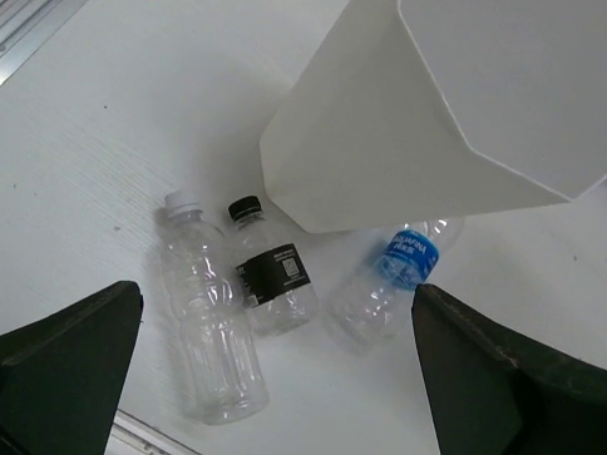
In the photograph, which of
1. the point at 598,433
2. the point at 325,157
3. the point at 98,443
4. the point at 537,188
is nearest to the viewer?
the point at 598,433

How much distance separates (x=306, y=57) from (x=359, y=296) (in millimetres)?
289

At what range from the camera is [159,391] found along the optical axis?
0.441 meters

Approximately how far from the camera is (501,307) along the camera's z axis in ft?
2.133

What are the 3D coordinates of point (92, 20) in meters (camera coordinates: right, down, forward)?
(-0.209, -0.205, 0.482)

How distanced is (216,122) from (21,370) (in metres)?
0.457

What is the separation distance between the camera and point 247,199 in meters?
0.482

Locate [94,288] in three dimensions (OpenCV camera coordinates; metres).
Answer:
(-0.187, 0.055, 0.435)

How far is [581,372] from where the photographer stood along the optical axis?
8.0 cm

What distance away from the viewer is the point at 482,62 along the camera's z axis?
426mm

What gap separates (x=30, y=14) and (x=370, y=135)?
14.31 inches

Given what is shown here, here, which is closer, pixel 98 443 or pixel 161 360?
pixel 98 443

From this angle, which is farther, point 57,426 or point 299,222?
point 299,222

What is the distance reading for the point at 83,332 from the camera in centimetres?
11.0

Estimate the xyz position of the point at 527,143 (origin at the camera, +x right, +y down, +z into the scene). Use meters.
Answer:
(0.183, -0.068, 0.406)

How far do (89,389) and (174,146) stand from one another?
40.8 centimetres

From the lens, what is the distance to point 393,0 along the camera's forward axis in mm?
272

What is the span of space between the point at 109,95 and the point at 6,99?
8.9 cm

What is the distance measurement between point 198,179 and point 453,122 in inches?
11.65

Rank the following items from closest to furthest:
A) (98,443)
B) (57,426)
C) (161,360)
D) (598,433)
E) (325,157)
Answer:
(598,433), (57,426), (98,443), (325,157), (161,360)

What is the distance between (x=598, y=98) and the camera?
0.375m

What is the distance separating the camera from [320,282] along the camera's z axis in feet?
1.766

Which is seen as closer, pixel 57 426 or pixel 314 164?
pixel 57 426
